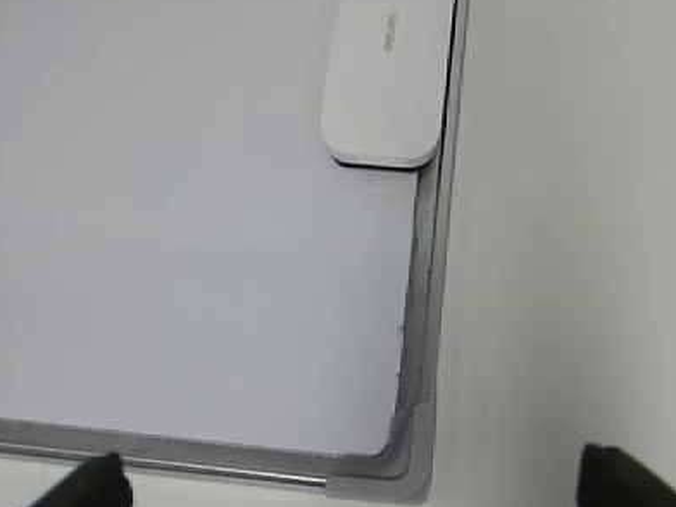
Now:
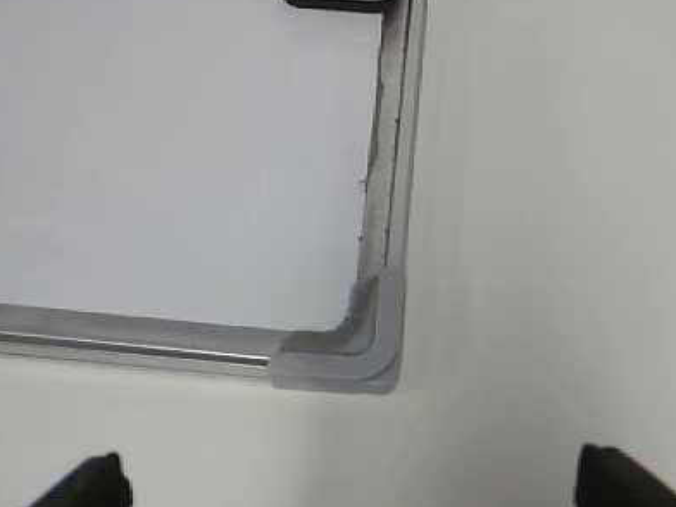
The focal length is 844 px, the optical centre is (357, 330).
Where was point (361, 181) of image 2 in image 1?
[399, 327]
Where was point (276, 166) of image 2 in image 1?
[329, 311]
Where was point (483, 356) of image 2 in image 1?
[497, 479]
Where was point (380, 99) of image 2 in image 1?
[414, 252]
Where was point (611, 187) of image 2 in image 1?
[605, 332]
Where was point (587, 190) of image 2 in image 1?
[585, 335]
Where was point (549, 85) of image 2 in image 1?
[555, 238]
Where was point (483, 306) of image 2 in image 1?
[497, 436]
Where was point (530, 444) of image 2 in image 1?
out of view
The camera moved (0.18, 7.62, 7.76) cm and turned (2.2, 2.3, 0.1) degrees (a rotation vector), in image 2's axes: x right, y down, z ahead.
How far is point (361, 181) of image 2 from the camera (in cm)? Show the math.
Match in image 1: (399, 327)
Lens distortion: small
With the camera's turn undone = (399, 327) rotated by (-2.2, -2.3, -0.1) degrees = (365, 359)
Disparity in y = 359 - 181 = 178 px
Pixels from centre = 359 - 330 = 29 px
Depth = (focal length · move down - pixels from centre · move ahead) / disparity = (844 · 7.62 - 29 · 7.76) / 178 = (6431.28 - 225.04) / 178 = 6206.24 / 178 = 34.9 cm
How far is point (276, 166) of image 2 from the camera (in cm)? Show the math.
Match in image 1: (329, 311)
Lens distortion: small
With the camera's turn undone = (329, 311) rotated by (-2.2, -2.3, -0.1) degrees = (295, 343)
Disparity in y = 343 - 166 = 177 px
Pixels from centre = 343 - 330 = 13 px
Depth = (focal length · move down - pixels from centre · move ahead) / disparity = (844 · 7.62 - 13 · 7.76) / 177 = (6431.28 - 100.88) / 177 = 6330.4 / 177 = 35.8 cm
